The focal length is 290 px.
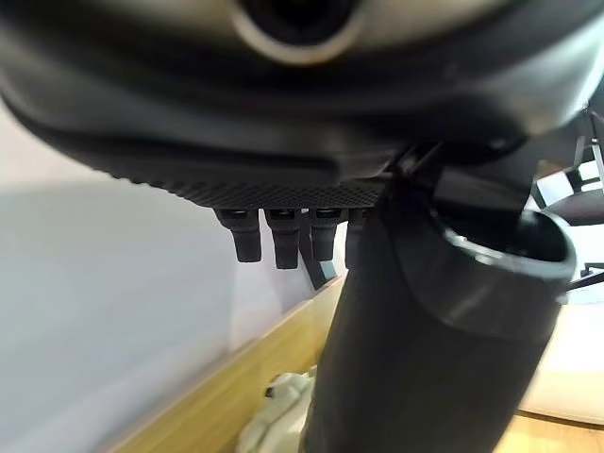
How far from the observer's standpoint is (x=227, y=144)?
2.24 inches

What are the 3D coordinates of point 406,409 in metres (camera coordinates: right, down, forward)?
(0.022, 0.042, 0.069)

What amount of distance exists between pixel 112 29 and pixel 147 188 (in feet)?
0.89

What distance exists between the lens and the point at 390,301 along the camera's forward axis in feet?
0.22

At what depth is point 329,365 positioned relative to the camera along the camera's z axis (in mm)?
82

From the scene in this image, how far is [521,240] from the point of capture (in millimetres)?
62

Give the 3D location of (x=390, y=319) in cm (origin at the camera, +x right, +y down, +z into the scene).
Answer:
(1.8, 1.9, 6.7)

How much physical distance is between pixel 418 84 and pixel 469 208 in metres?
0.03

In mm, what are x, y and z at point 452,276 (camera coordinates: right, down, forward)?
(27, 8, 57)

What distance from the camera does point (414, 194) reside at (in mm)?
60

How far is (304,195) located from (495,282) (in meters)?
0.05

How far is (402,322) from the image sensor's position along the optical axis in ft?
0.21

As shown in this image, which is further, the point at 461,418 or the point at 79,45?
the point at 461,418

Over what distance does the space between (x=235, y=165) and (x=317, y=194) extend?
0.03m

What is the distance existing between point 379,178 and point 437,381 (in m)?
0.05

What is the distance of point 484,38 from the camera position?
0.04 m

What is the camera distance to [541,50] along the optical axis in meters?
0.04

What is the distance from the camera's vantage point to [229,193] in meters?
0.08

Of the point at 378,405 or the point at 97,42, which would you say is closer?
the point at 97,42

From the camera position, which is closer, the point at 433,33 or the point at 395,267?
the point at 433,33

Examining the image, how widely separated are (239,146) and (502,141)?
53 mm
